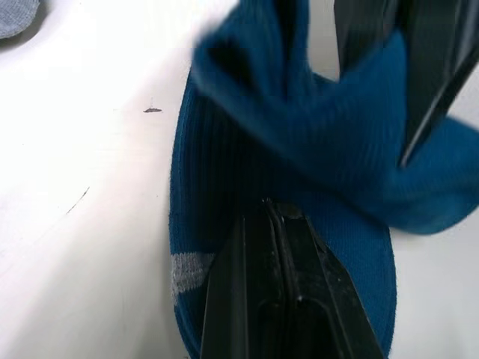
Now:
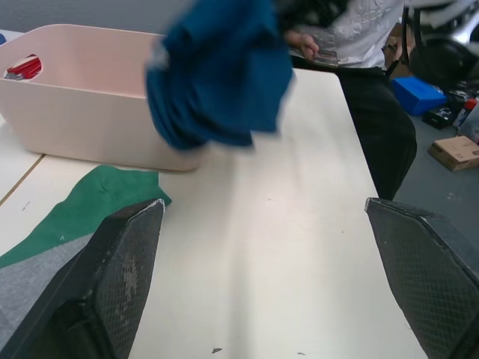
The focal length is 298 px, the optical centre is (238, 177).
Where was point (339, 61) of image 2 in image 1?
out of view
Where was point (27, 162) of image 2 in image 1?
out of view
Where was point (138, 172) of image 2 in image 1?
out of view
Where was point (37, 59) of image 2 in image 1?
out of view
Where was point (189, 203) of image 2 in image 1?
out of view
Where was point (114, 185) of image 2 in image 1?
out of view
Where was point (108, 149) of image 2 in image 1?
out of view
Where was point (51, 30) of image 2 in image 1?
out of view
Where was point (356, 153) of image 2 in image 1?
out of view
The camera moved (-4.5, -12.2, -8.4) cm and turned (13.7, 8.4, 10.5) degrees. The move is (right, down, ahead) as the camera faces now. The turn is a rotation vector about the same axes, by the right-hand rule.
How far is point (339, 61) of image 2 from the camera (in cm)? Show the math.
Match in image 1: out of view, so can't triangulate
Depth by eye ~ 104.0 cm
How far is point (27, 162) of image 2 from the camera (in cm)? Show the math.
Match in image 1: out of view, so can't triangulate
Depth by eye ~ 32.7 cm
